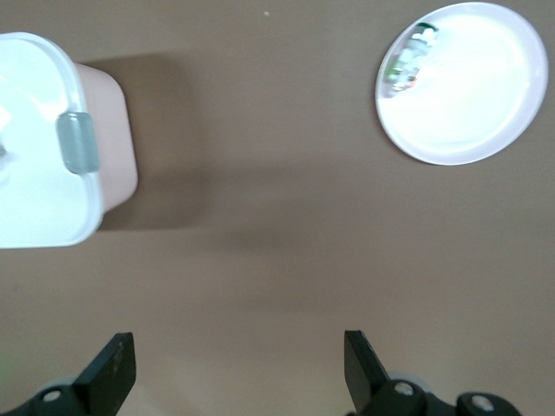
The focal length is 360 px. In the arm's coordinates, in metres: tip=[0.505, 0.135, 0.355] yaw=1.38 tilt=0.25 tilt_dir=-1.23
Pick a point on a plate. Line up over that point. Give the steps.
Plate: pixel (476, 94)
Going straight down, the gripper lands at: (306, 191)
Gap right in the image: about 0.204 m
Gap up in the image: about 0.128 m
Image right, in the arm's axes = (cos(yaw), sin(yaw)) = (cos(1.38), sin(1.38)) = (0.190, 0.982)
Image up, in the arm's axes = (-sin(yaw), cos(yaw)) = (-0.982, 0.190)
Move = gap right * image right + gap up * image up = 0.204 * (0.190, 0.982) + 0.128 * (-0.982, 0.190) = (-0.087, 0.225) m
New position = tip + move = (0.505, 0.135) + (-0.087, 0.225) = (0.418, 0.360) m
Length of the move = sqrt((-0.087)^2 + 0.225^2) = 0.241 m
Already lined up (within 0.02 m)? 0.241 >= 0.02, so no
